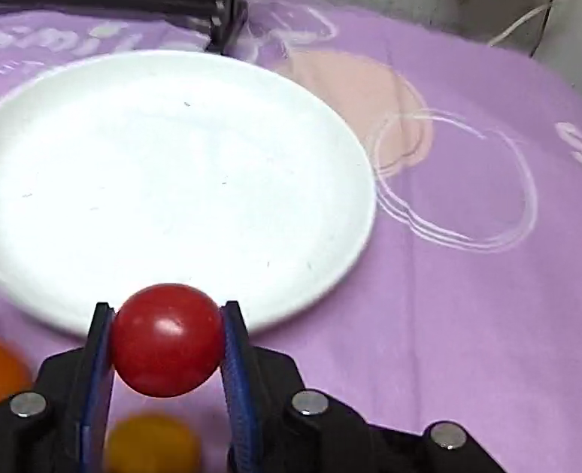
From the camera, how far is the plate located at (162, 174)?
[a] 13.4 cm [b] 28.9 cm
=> b
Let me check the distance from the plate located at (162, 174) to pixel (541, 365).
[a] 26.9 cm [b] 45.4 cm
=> a
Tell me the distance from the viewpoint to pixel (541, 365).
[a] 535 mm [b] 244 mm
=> b
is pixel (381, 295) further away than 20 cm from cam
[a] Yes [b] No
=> a
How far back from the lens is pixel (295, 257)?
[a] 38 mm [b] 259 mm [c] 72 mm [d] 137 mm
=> b
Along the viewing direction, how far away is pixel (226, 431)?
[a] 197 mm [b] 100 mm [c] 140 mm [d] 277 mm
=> a
